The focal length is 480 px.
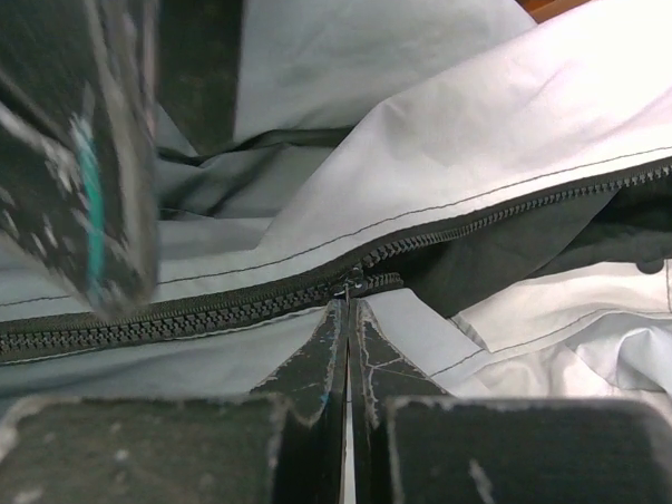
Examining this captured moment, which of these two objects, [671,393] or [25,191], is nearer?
[25,191]

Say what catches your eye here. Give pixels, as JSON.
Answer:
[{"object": "zipper slider", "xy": [352, 284]}]

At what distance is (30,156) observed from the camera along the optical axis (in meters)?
0.078

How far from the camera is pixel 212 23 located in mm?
145

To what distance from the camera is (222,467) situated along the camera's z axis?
0.103 ft

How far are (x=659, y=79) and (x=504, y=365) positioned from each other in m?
0.156

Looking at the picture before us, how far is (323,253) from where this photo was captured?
0.162m

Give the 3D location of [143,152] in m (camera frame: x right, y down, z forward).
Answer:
(-0.031, -0.016, 0.078)

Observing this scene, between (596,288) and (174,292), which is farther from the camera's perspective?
(596,288)

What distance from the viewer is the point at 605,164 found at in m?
0.184

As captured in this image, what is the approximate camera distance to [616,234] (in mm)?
260

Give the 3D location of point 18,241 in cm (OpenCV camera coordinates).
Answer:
(-5.7, -0.2, 8.8)

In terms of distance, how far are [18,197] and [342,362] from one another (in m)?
0.064

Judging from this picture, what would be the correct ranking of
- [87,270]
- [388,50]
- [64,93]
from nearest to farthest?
1. [64,93]
2. [87,270]
3. [388,50]

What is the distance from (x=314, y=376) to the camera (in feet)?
0.284

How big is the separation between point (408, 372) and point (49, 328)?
0.473 ft

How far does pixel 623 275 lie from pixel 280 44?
0.228 m

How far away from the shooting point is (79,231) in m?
0.087
